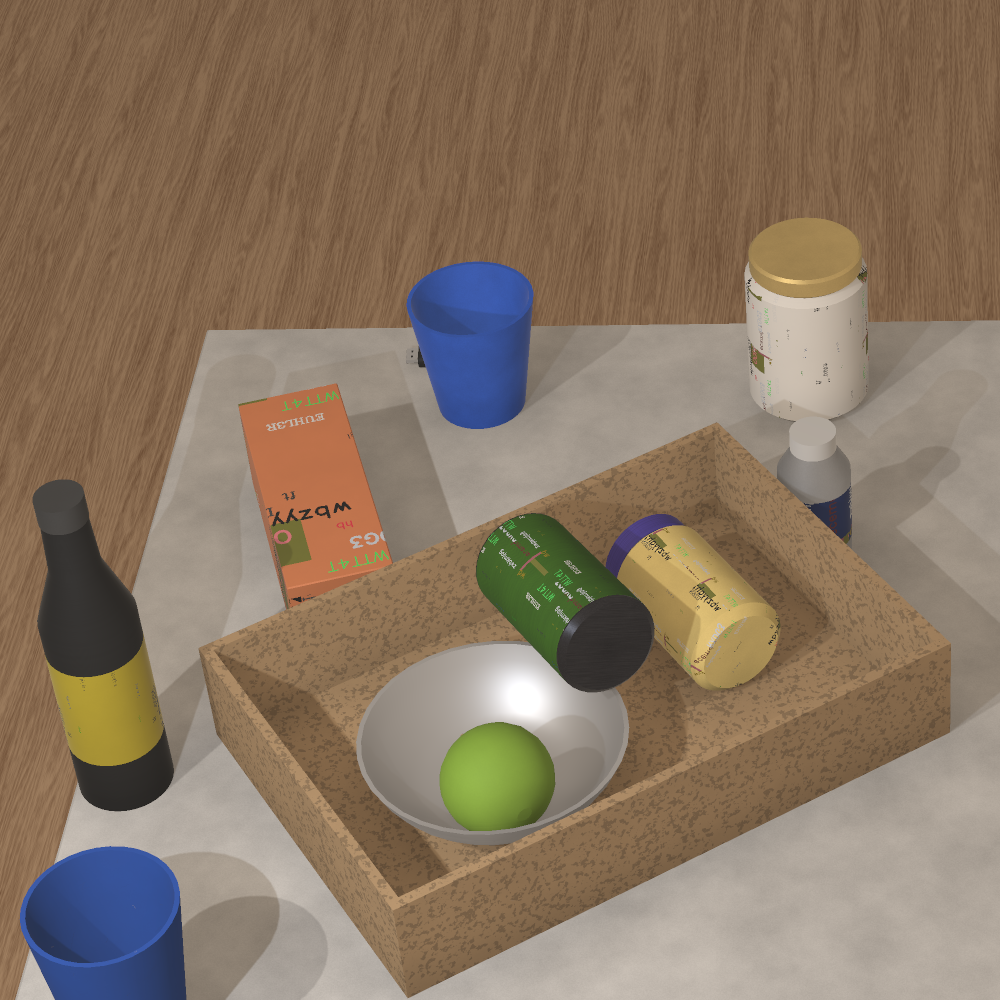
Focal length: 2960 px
Q1. Guess how far the box at (312, 492) is from the lens. (in metres)
A1. 1.94 meters

Q2. What's the z-distance of the bowl at (473, 697) from the camera? (in metres)
A2. 1.85 meters

Q3. Quick sanity check: the jar at (695, 602) more than 3.8 meters out from the camera? Write 1 for yes and 0 for no.
A3. 0

